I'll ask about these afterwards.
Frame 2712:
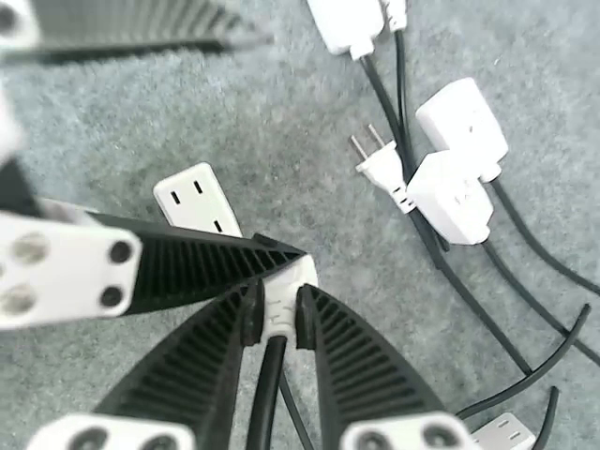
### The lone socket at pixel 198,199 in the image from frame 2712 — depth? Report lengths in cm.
21.1

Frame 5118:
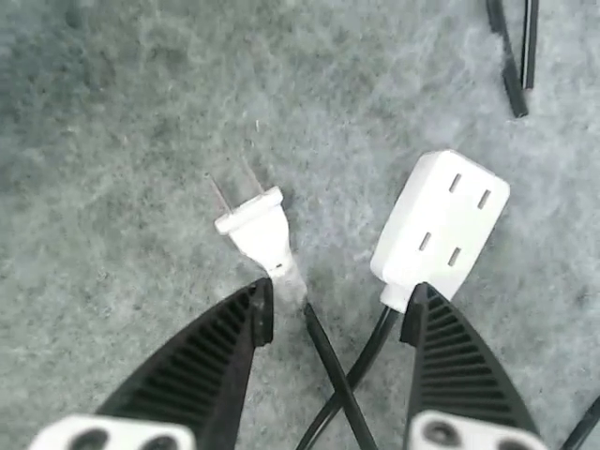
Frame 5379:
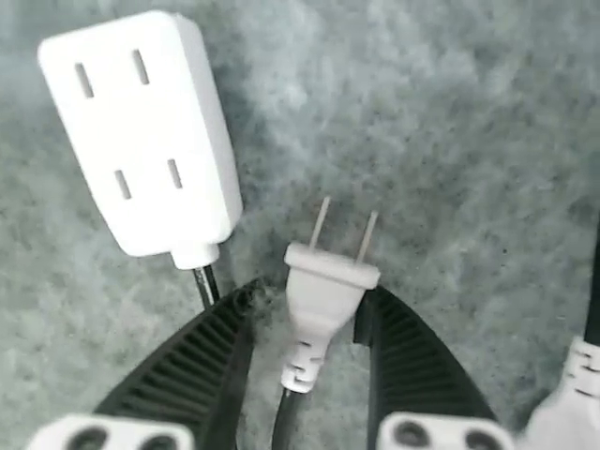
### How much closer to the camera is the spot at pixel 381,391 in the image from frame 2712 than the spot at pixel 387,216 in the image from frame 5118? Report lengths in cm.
6.9

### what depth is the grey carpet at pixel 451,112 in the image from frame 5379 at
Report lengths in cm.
10.4

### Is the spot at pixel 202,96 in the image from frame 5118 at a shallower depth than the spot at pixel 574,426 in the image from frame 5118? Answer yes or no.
yes

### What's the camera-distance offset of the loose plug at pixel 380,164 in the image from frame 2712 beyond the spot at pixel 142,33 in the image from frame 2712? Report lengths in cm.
13.6

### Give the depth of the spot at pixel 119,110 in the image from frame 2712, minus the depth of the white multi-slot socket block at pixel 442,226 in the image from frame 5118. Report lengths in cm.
7.9

